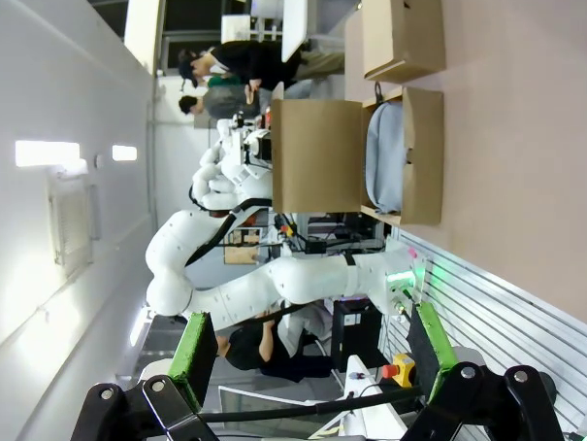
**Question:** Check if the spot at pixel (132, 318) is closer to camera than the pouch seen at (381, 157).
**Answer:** No.

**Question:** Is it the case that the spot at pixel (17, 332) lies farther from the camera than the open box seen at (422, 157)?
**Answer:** Yes.

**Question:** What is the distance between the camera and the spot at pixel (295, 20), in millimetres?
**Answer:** About 1789mm from the camera.

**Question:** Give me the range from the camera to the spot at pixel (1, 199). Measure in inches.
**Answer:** That's 64.2in.

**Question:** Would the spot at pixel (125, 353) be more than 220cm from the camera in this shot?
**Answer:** Yes.

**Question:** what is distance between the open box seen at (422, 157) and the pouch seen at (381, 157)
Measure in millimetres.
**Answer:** That's roughly 88mm.

